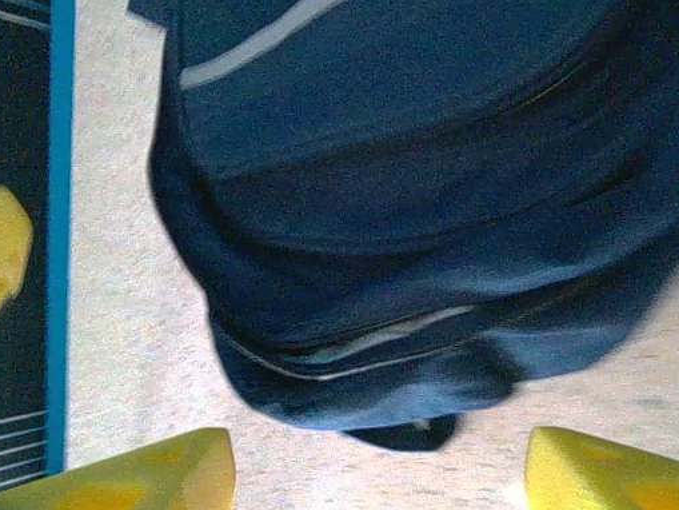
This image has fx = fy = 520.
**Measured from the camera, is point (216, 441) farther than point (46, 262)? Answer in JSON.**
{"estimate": false}

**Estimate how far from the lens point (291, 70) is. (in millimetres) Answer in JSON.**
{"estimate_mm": 207}

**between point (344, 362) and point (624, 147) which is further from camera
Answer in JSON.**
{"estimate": "point (344, 362)"}

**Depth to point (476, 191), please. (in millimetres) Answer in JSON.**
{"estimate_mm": 150}

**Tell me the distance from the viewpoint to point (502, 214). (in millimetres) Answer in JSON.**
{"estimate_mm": 145}

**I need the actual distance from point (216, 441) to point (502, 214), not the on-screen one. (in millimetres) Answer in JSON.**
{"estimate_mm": 97}

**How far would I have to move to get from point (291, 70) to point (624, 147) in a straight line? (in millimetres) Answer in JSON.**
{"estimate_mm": 130}

